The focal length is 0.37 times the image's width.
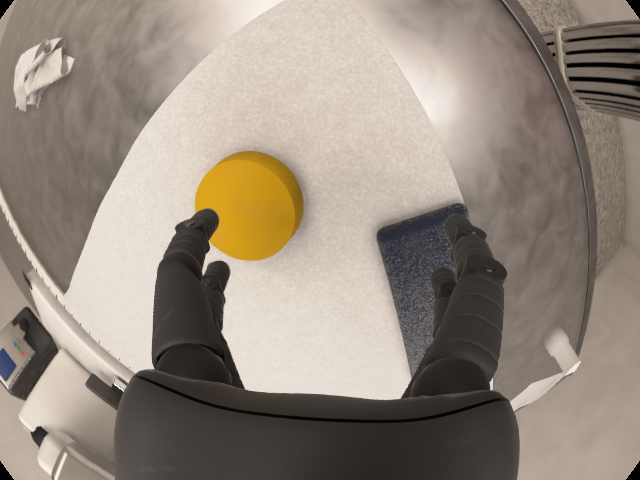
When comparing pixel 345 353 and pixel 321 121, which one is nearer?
pixel 321 121

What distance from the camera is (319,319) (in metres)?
0.349

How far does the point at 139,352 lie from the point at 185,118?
2.149 feet

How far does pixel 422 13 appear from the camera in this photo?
0.494 ft

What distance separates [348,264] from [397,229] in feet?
0.268

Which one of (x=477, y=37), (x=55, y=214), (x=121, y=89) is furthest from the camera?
(x=55, y=214)

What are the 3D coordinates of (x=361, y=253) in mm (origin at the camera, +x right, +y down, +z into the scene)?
(52, 17, 289)

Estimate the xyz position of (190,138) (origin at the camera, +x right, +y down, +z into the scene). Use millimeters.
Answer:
(-153, -120, 230)

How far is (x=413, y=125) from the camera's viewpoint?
0.214m

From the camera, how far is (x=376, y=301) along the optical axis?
1.071ft

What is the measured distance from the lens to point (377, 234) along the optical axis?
26.1 centimetres

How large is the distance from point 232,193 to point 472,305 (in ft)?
0.659

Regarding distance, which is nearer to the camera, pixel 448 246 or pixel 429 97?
pixel 429 97

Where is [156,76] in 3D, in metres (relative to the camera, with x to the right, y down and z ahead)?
(-0.204, -0.204, 0.191)

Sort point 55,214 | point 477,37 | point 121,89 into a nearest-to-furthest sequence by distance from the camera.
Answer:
point 477,37
point 121,89
point 55,214

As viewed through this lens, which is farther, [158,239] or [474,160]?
[158,239]

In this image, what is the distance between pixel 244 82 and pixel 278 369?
1.616 feet

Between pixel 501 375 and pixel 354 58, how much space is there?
822mm

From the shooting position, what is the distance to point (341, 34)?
17.3 cm

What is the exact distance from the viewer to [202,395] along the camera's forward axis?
3.0 cm

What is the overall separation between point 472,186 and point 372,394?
1.646 ft

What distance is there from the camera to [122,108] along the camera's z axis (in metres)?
0.206

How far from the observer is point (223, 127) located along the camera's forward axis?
0.225 metres
